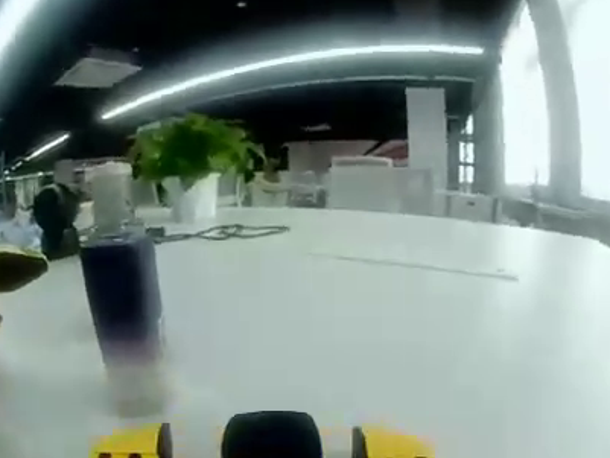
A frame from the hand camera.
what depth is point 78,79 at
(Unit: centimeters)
Approximately 326.8 centimeters.
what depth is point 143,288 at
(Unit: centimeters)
Approximately 12.5 centimeters.
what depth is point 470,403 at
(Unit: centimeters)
Approximately 13.8 centimeters.
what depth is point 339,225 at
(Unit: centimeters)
Approximately 75.4 centimeters.
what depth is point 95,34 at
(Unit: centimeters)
Approximately 259.1 centimeters.
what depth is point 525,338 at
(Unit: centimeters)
Approximately 20.4 centimeters.
